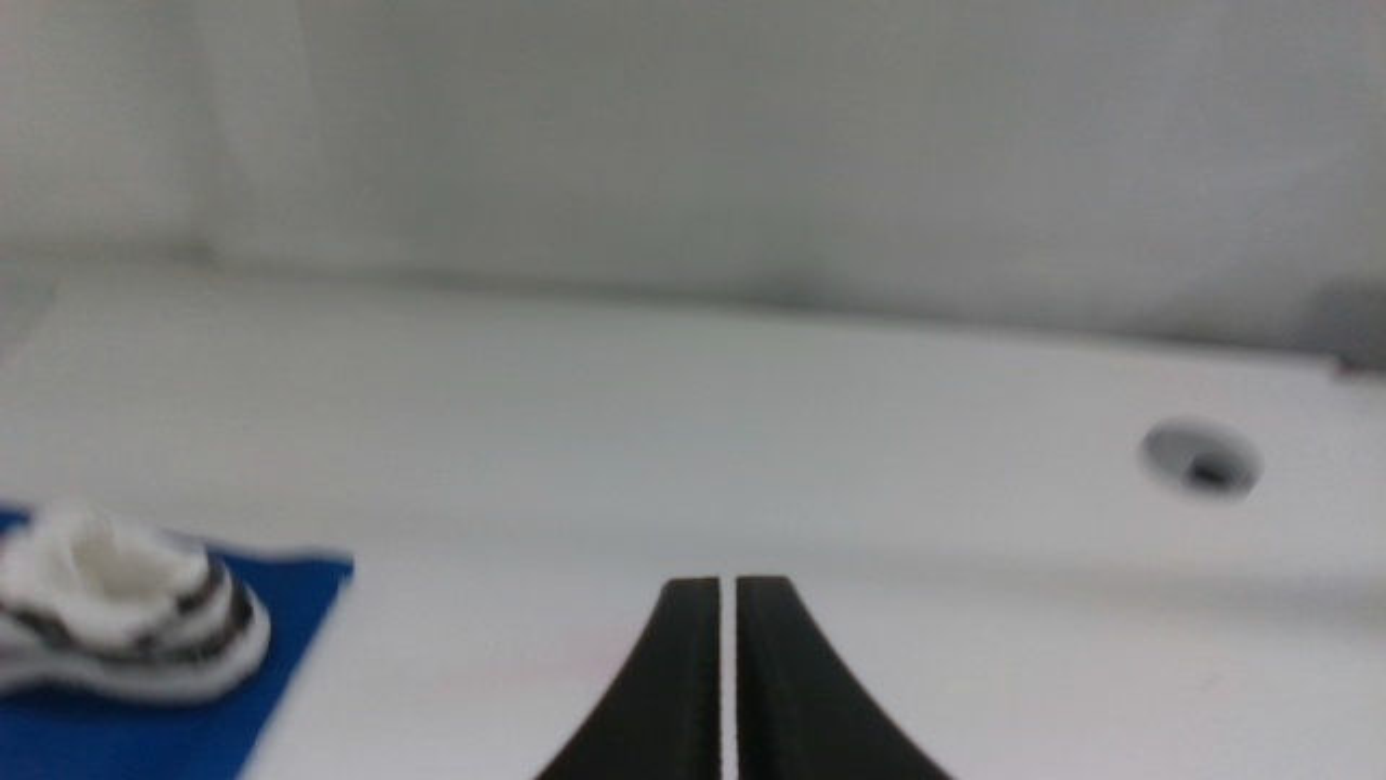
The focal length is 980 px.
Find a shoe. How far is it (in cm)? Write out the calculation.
Pixel: (133, 620)
Endpoints: (128, 699), (138, 526)
Size in the image = sqrt((138 - 128)**2 + (699 - 526)**2) = 173 px
Real size ~ 6.5 cm
Depth = focal length * real size / size in the image = 980 * 6.5 / 173 = 36.8 cm
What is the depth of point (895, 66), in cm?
53.0
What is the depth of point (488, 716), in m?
0.380
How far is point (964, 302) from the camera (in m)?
0.622
